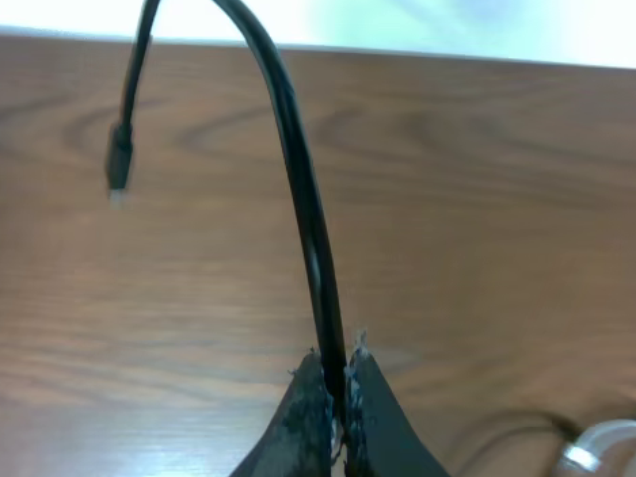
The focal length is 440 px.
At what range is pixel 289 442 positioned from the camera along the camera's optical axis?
0.061m

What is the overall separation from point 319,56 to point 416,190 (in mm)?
171

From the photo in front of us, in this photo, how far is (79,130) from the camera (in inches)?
16.83

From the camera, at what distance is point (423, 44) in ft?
1.451

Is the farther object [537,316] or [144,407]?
[537,316]

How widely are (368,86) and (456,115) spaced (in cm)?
9.6

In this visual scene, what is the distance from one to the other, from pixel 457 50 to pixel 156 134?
31.7 cm

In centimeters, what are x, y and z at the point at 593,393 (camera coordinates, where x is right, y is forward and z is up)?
(26.6, 41.6, -15.0)

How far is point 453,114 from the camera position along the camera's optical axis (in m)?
0.449

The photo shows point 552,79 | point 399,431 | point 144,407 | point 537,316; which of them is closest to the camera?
point 399,431

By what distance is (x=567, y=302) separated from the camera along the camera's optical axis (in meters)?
0.427

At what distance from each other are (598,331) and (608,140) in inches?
7.91

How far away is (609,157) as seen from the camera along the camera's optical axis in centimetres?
45.2

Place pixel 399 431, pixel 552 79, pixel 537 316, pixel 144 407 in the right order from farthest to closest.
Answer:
pixel 552 79
pixel 537 316
pixel 144 407
pixel 399 431

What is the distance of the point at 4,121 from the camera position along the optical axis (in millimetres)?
425

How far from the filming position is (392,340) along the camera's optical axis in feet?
1.357

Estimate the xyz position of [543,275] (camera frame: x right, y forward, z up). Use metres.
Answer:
(0.224, 0.430, -0.037)

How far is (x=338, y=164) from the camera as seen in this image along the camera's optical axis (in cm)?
43.6

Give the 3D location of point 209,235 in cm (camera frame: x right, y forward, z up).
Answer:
(-10.2, 42.0, 0.3)

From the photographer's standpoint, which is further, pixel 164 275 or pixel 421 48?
pixel 421 48

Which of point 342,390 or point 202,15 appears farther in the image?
point 202,15

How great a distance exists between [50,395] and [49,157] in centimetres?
21.8
